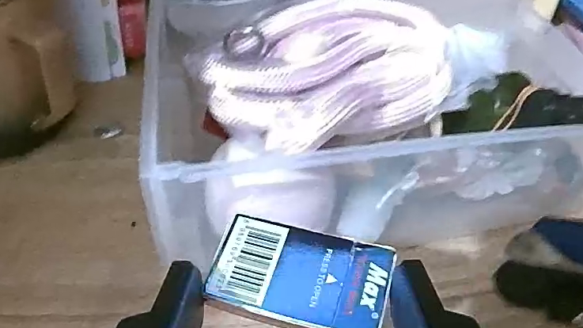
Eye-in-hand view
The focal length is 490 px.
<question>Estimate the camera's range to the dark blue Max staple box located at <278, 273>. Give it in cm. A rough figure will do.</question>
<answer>12</answer>
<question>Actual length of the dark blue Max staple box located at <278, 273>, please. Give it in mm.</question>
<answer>46</answer>
